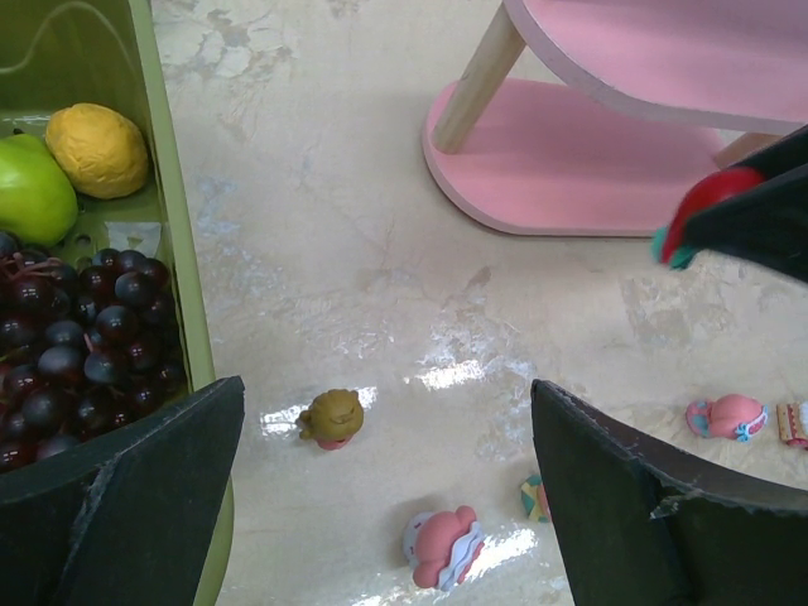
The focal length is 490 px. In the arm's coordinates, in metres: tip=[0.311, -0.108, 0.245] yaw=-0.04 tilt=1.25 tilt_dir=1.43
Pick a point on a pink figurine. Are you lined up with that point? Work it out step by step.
Pink figurine: at (734, 417)
Where the gripper would land if it went straight down: (308, 459)
Error right in the picture ~ 0.359 m
Error up in the picture ~ 0.038 m
Picture right, in the arm's axes = (cos(yaw), sin(yaw)) = (cos(-0.04), sin(-0.04)) = (0.999, -0.040)
Picture up, in the arm's axes = (-sin(yaw), cos(yaw)) = (0.040, 0.999)
Move = error right * picture right + error up * picture up = 0.359 * (0.999, -0.040) + 0.038 * (0.040, 0.999) = (0.360, 0.024) m
Target = tip + move = (0.311, -0.108) + (0.360, 0.024) = (0.671, -0.084) m
Length of the move = sqrt(0.360**2 + 0.024**2) = 0.361 m
Lined up (within 0.02 m)? 0.361 >= 0.02, so no
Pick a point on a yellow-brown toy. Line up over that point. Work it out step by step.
Yellow-brown toy: at (332, 419)
Where the gripper would land if it went straight down: (308, 459)
Error right in the picture ~ 0.009 m
Error up in the picture ~ 0.020 m
Picture right, in the arm's axes = (cos(yaw), sin(yaw)) = (cos(-0.04), sin(-0.04)) = (0.999, -0.040)
Picture up, in the arm's axes = (-sin(yaw), cos(yaw)) = (0.040, 0.999)
Move = error right * picture right + error up * picture up = 0.009 * (0.999, -0.040) + 0.020 * (0.040, 0.999) = (0.010, 0.020) m
Target = tip + move = (0.311, -0.108) + (0.010, 0.020) = (0.321, -0.088) m
Length of the move = sqrt(0.010**2 + 0.020**2) = 0.022 m
Lined up to begin with (within 0.02 m)? 0.022 >= 0.02, so no
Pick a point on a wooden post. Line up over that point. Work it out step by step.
Wooden post: at (500, 47)
Where the gripper would land if it went straight down: (308, 459)
Error right in the picture ~ 0.099 m
Error up in the picture ~ 0.270 m
Picture right, in the arm's axes = (cos(yaw), sin(yaw)) = (cos(-0.04), sin(-0.04)) = (0.999, -0.040)
Picture up, in the arm's axes = (-sin(yaw), cos(yaw)) = (0.040, 0.999)
Move = error right * picture right + error up * picture up = 0.099 * (0.999, -0.040) + 0.270 * (0.040, 0.999) = (0.110, 0.266) m
Target = tip + move = (0.311, -0.108) + (0.110, 0.266) = (0.421, 0.158) m
Length of the move = sqrt(0.110**2 + 0.266**2) = 0.288 m
Lined up to begin with (within 0.02 m)? 0.288 >= 0.02, so no
